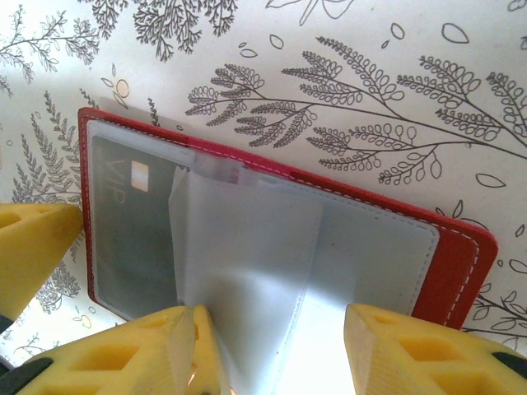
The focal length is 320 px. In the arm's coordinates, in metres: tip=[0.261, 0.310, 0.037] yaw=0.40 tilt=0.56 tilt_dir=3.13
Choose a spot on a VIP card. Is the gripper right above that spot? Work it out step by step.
VIP card: at (136, 239)
Going straight down, the gripper lands at: (295, 292)
Offset right in the image ≈ -0.075 m
Offset up in the image ≈ 0.007 m
Image right, in the arm's axes = (cos(yaw), sin(yaw)) = (cos(0.40), sin(0.40)) = (0.921, 0.389)
Image up, in the arm's axes = (-sin(yaw), cos(yaw)) = (-0.389, 0.921)
Move = offset right × image right + offset up × image up = -0.075 × (0.921, 0.389) + 0.007 × (-0.389, 0.921) = (-0.072, -0.023) m
Target = tip + move = (0.261, 0.310) + (-0.072, -0.023) = (0.189, 0.287) m
Length of the move = √((-0.072)² + (-0.023)²) = 0.076 m
Lined up (within 0.02 m)? 0.076 ≥ 0.02, so no
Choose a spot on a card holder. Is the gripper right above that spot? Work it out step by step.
Card holder: at (460, 263)
Going straight down, the gripper lands at: (295, 292)
Offset right in the image ≈ 0.046 m
Offset up in the image ≈ 0.020 m
Image right, in the arm's axes = (cos(yaw), sin(yaw)) = (cos(0.40), sin(0.40)) = (0.921, 0.389)
Image up, in the arm's axes = (-sin(yaw), cos(yaw)) = (-0.389, 0.921)
Move = offset right × image right + offset up × image up = 0.046 × (0.921, 0.389) + 0.020 × (-0.389, 0.921) = (0.035, 0.036) m
Target = tip + move = (0.261, 0.310) + (0.035, 0.036) = (0.296, 0.346) m
Length of the move = √(0.035² + 0.036²) = 0.050 m
Lined up (within 0.02 m)? 0.050 ≥ 0.02, so no
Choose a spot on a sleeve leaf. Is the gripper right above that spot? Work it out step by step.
Sleeve leaf: at (247, 247)
Going straight down, the gripper lands at: (295, 292)
Offset right in the image ≈ -0.018 m
Offset up in the image ≈ 0.014 m
Image right, in the arm's axes = (cos(yaw), sin(yaw)) = (cos(0.40), sin(0.40)) = (0.921, 0.389)
Image up, in the arm's axes = (-sin(yaw), cos(yaw)) = (-0.389, 0.921)
Move = offset right × image right + offset up × image up = -0.018 × (0.921, 0.389) + 0.014 × (-0.389, 0.921) = (-0.022, 0.006) m
Target = tip + move = (0.261, 0.310) + (-0.022, 0.006) = (0.239, 0.316) m
Length of the move = √((-0.022)² + 0.006²) = 0.023 m
Lined up (within 0.02 m)? 0.023 ≥ 0.02, so no
